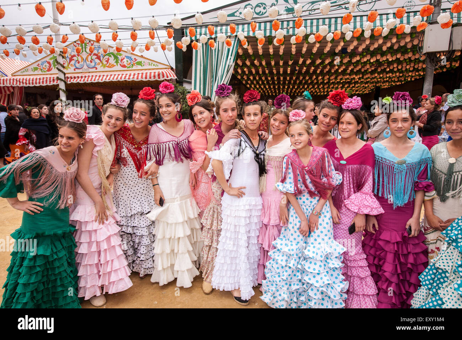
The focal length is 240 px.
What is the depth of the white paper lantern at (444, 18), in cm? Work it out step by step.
Edge pixels: (436, 18), (450, 18)
Actual size ≈ 27.3 cm
Size in pixels = 450 - 436 = 14 px
Distance from the camera = focal length * actual size / size in pixels = 240 * 27.3 / 14 = 468.0 cm
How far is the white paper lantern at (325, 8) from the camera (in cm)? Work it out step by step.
Edge pixels: (325, 1), (324, 15)
Actual size ≈ 26.8 cm
Size in pixels = sqrt((325 - 324)^2 + (15 - 1)^2) = 14 px
Distance from the camera = focal length * actual size / size in pixels = 240 * 26.8 / 14 = 459.4 cm
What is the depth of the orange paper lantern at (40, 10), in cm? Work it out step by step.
Edge pixels: (36, 3), (44, 16)
Actual size ≈ 25.2 cm
Size in pixels = sqrt((44 - 36)^2 + (16 - 3)^2) = 15 px
Distance from the camera = focal length * actual size / size in pixels = 240 * 25.2 / 15 = 403.2 cm
